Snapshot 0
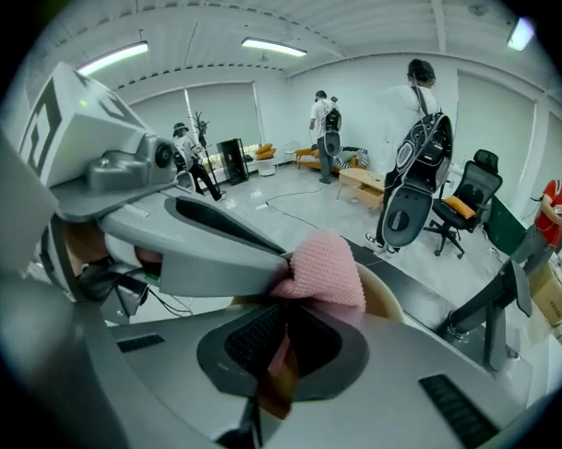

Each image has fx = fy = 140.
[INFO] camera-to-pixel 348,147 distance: 2.66m
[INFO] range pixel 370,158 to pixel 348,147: 0.55m
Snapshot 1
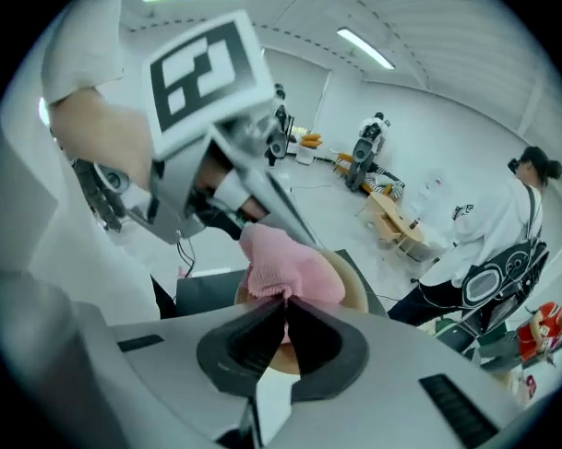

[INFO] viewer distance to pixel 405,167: 2.13m
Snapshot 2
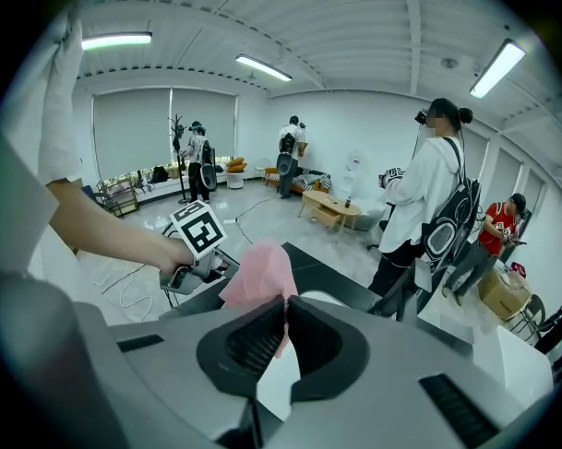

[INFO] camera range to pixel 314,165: 3.26m
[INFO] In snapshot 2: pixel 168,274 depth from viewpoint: 0.20m
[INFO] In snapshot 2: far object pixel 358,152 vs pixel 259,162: pixel 259,162
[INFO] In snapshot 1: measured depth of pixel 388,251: 1.56m
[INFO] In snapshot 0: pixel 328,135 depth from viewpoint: 2.21m
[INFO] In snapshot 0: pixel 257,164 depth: 3.28m
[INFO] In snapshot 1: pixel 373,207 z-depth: 1.63m
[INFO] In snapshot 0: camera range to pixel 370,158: 2.44m
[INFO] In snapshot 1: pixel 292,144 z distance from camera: 3.33m
